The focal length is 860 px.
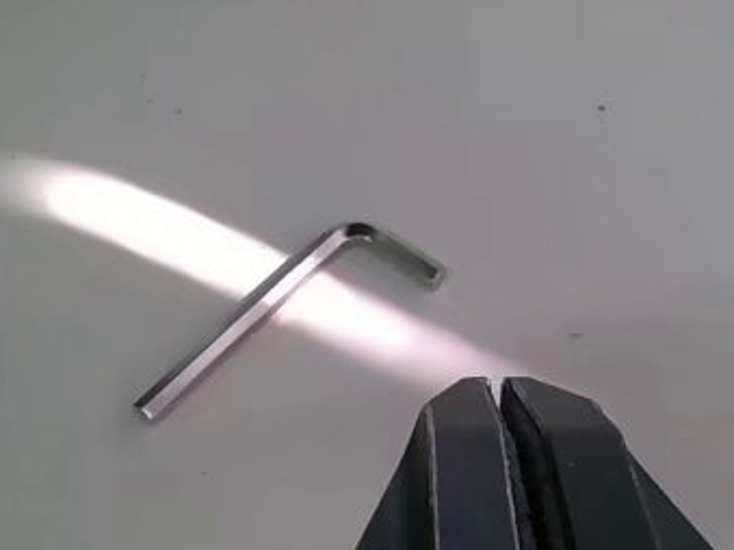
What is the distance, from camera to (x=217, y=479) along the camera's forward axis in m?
0.166

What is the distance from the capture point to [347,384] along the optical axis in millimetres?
181

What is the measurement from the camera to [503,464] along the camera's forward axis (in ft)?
0.247

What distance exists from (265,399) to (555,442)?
10.9 centimetres

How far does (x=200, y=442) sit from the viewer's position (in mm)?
171

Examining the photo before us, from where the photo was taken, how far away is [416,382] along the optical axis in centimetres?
18.2

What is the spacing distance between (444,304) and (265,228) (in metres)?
0.046

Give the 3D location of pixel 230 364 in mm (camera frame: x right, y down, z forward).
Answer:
(-29, 19, 182)

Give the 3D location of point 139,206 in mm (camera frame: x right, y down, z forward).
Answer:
(-53, -16, 205)

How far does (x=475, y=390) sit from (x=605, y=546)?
28 mm

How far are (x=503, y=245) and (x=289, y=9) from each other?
3.84 inches

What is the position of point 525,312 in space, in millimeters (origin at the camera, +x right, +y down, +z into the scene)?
(36, 9, 193)

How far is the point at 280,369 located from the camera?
0.597 feet

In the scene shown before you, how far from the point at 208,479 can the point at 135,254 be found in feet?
0.192

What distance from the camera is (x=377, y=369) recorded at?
0.602ft

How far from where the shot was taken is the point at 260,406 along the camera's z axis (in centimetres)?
17.6

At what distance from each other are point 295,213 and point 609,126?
0.087m

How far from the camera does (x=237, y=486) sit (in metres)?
0.165
